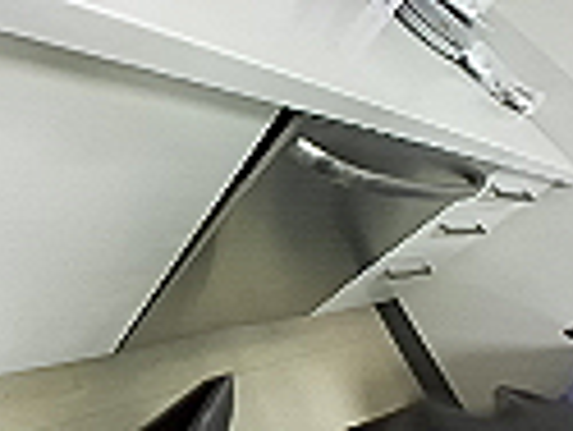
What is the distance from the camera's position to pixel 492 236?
140.1 cm

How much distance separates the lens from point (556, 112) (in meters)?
1.28

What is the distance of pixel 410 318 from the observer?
5.275ft

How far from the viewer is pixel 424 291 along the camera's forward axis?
1.57m

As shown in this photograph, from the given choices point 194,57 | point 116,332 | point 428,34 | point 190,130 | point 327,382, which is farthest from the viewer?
point 327,382

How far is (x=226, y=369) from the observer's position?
3.848ft

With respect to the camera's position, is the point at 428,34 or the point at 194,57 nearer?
the point at 194,57

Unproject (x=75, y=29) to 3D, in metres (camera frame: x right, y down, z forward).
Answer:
(-0.161, -0.142, 0.319)

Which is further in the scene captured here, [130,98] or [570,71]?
[570,71]

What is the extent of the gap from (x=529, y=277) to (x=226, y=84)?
1276 mm

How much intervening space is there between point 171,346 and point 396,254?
677mm

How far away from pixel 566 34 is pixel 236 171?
1.25m

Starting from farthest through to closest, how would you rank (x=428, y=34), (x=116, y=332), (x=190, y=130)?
(x=428, y=34), (x=116, y=332), (x=190, y=130)

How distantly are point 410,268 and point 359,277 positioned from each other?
240 mm

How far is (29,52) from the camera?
34.8cm

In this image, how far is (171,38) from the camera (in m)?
0.35

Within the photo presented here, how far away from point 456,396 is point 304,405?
0.60 meters

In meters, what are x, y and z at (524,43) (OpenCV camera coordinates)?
(0.769, -0.556, 1.337)

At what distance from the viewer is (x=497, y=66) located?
1.28 m

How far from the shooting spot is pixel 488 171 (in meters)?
0.94

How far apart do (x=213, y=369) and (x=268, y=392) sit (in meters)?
0.18

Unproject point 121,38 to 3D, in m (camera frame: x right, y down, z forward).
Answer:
(-0.133, -0.143, 0.337)
